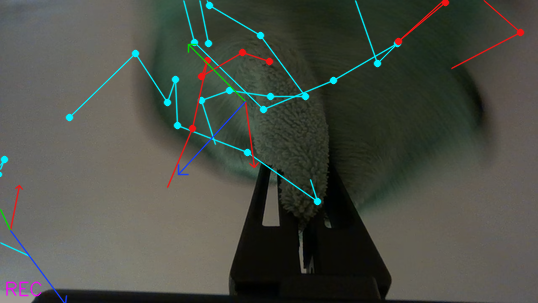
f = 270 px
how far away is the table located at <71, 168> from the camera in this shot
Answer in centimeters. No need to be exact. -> Around 22 cm.
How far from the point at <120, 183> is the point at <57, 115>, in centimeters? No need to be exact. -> They're about 7 cm apart.
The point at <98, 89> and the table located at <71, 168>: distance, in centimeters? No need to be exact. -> Estimated: 7 cm.
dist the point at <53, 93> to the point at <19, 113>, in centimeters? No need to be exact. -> I get 5 cm.
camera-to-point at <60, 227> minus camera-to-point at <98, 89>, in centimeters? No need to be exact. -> The point at <60, 227> sits 6 cm further back.
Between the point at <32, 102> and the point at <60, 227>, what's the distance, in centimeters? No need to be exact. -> Approximately 12 cm.
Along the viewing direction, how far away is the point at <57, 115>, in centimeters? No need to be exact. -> That's 21 cm.
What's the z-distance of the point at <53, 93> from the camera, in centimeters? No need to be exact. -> 21 cm from the camera.
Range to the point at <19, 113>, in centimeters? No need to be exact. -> Looks like 23 cm.
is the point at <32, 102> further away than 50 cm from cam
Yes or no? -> no
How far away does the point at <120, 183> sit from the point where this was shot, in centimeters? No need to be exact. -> Roughly 22 cm from the viewpoint.
